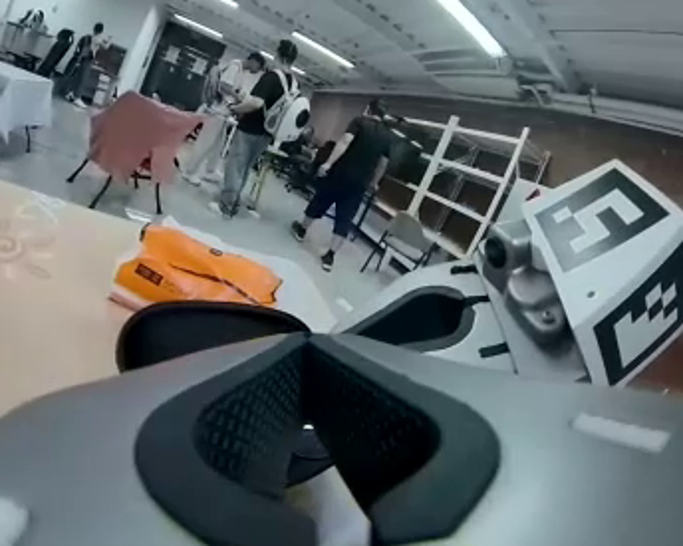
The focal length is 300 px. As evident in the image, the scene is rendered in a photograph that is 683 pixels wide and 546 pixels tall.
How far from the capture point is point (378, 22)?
119.67 inches

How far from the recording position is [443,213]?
388.3 cm

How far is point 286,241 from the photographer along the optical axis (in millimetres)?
3041

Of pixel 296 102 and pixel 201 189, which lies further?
pixel 201 189

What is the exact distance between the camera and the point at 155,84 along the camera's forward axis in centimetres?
389.5

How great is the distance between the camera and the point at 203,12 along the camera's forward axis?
3435 millimetres

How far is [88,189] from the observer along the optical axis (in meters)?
1.78

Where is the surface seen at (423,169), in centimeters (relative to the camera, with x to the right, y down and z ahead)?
(112.4, -132.7, 378.4)

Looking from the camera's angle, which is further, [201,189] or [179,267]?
[201,189]

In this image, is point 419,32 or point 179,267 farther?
point 419,32

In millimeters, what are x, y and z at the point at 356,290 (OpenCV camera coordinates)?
(138, 168, 2851)

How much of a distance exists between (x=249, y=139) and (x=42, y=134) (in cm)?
229.0

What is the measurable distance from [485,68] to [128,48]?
559.8 centimetres

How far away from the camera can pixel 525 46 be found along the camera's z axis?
7.748 feet

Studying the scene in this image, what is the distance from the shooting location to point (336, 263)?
3.21m

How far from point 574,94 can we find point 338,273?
10.756ft

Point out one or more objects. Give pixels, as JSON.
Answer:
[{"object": "case", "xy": [199, 328]}]

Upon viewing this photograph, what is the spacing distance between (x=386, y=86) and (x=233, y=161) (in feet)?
11.04
